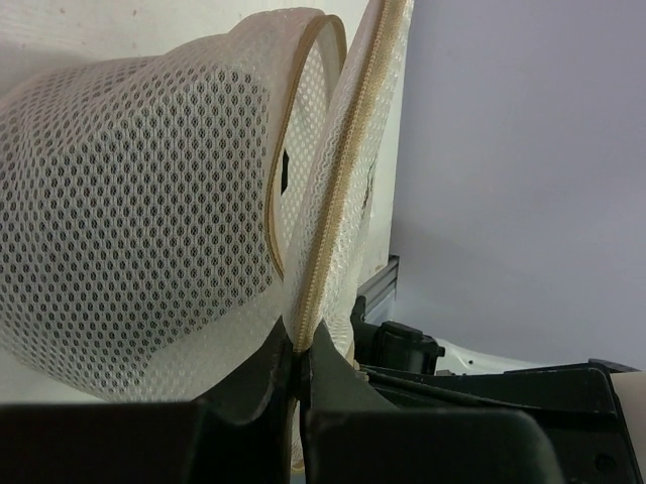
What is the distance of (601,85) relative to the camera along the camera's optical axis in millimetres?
614

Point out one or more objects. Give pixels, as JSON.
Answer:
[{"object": "mesh", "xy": [141, 141]}]

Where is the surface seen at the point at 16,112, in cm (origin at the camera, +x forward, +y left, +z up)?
(16.2, 13.0, 5.5)

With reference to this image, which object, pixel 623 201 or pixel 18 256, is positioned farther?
pixel 623 201

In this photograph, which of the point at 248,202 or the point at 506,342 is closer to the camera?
the point at 248,202

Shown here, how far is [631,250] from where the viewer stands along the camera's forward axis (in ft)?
2.111

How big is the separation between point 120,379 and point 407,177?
26.87 inches

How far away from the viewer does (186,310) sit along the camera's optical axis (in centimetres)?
15.9

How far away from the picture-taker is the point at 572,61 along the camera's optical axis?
0.623 meters

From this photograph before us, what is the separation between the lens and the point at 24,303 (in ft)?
0.533

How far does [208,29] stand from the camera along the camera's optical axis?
0.284m

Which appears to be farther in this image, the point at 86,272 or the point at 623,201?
the point at 623,201

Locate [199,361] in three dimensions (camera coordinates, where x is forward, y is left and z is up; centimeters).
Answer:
(16.5, 5.5, -4.9)

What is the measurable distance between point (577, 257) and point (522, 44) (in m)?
0.374

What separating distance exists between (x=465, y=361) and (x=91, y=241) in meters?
0.466

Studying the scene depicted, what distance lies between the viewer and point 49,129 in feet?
0.492

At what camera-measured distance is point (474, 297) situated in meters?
0.778

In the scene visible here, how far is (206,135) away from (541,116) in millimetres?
680
